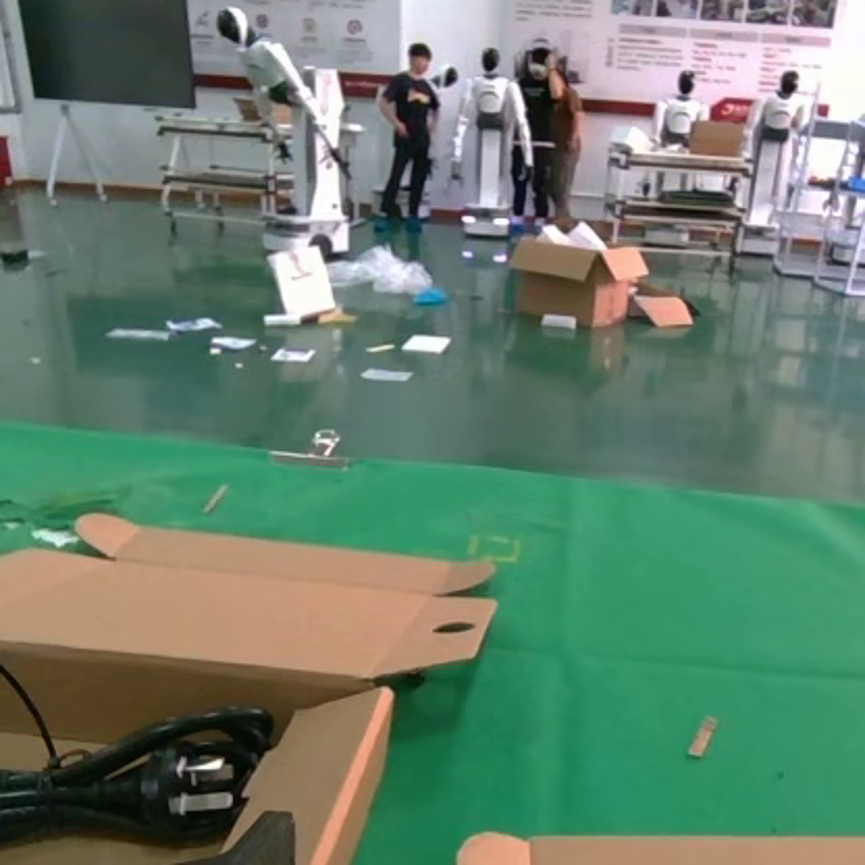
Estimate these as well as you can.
The span of the box at (566, 279) from edge to edge is 33 cm.
The length of the box at (566, 279) is about 57 cm.
The photo places the box at (566, 279) at a depth of 409 cm.
